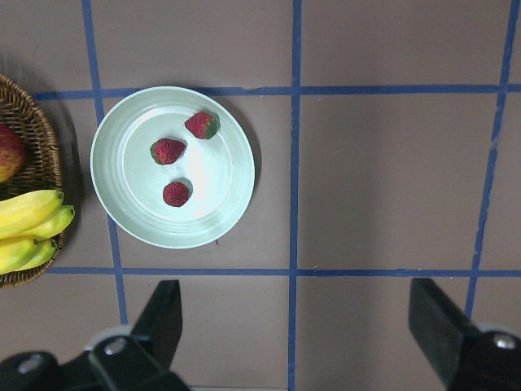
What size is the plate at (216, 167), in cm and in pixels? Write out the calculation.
Real size ≈ 19.4 cm
Edge pixels: (90, 167), (253, 167)
Apparent size = 253 − 90 = 163 px
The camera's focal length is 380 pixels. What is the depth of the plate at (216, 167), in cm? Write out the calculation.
Depth = focal length × real size ÷ apparent size = 380 × 19.4 ÷ 163 = 45.2 cm
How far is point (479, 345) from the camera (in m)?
0.100
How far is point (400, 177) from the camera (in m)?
0.467
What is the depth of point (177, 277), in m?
0.516
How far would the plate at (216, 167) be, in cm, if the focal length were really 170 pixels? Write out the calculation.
Depth = focal length × real size ÷ apparent size = 170 × 19.4 ÷ 163 = 20.2 cm
